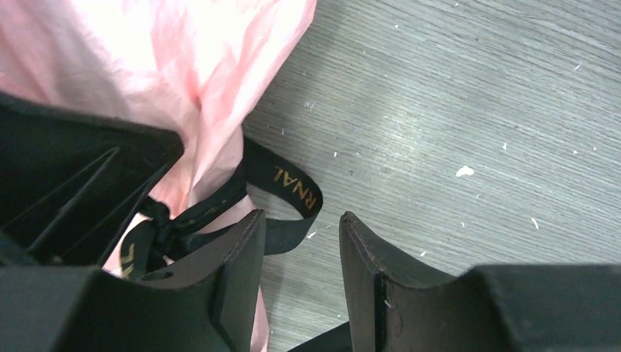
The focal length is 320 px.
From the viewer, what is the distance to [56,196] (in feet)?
0.320

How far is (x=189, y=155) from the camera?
14.9cm

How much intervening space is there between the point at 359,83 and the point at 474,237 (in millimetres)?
132

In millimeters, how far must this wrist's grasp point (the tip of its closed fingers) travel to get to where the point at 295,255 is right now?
79

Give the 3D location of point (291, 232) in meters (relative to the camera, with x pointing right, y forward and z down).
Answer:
(-0.010, 0.198, 0.033)

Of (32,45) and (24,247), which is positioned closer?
(24,247)

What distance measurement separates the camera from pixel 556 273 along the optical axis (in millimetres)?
35

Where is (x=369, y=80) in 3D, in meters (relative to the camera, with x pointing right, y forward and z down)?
(0.036, 0.181, -0.057)

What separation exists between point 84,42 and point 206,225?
0.285ft

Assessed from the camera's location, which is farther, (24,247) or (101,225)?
(101,225)

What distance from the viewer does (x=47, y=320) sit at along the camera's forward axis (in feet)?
0.103

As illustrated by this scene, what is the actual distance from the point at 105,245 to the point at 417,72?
17.3 cm

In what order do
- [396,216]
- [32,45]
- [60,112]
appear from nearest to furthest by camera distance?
[60,112]
[32,45]
[396,216]

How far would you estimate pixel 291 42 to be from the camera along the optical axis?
134 mm

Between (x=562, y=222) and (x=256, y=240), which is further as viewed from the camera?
(x=562, y=222)

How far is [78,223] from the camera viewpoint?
104 mm

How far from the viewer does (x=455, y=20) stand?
0.171m

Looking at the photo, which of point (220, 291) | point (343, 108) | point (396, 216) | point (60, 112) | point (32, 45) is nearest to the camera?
point (220, 291)

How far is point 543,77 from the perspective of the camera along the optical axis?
181 millimetres

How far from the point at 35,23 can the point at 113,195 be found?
0.238ft

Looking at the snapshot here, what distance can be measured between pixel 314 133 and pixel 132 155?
0.101 meters

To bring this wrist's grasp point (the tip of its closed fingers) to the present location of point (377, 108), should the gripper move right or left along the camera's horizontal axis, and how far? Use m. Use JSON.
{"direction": "right", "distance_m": 0.045}

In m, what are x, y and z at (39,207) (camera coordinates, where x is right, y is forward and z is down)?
(-0.079, 0.093, 0.008)

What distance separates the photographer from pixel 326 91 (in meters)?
0.183

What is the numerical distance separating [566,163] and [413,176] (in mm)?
97

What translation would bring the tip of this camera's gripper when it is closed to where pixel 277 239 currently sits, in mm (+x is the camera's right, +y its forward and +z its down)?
(-15, 49, 19)

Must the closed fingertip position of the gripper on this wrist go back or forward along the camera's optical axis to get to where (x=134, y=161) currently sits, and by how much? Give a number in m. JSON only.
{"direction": "back", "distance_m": 0.024}
